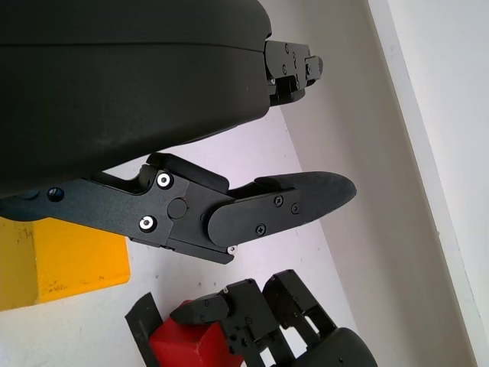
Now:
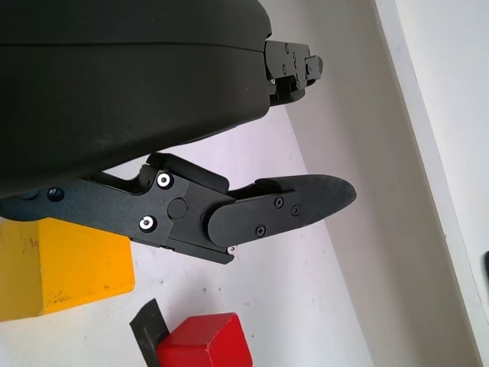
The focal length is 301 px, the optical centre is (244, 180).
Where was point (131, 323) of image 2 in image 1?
[126, 316]
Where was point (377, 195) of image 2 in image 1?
[372, 192]
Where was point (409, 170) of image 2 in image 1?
[403, 167]
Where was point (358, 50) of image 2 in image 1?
[352, 49]
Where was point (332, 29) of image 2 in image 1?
[326, 28]
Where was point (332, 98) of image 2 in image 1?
[327, 96]
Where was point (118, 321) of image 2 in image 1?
[113, 313]
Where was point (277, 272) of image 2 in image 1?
[272, 268]
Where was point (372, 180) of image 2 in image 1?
[366, 178]
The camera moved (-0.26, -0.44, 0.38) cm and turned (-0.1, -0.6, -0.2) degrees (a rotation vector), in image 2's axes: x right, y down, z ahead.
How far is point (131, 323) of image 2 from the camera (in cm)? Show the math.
Same point in image 1: (126, 316)
Lens distortion: small
With the camera's turn undone = (126, 316) rotated by (0.1, 0.6, 0.2) degrees = (129, 314)
Shift in y = 314 - 323 = -9 px, too small to triangulate
Depth: about 21.3 cm
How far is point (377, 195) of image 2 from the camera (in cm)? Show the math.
Same point in image 1: (372, 192)
Lens distortion: small
With the camera's turn undone = (372, 192) rotated by (0.1, 0.6, 0.2) degrees = (376, 192)
Shift in y = 192 - 195 = -3 px, too small to triangulate
Depth: about 62.1 cm
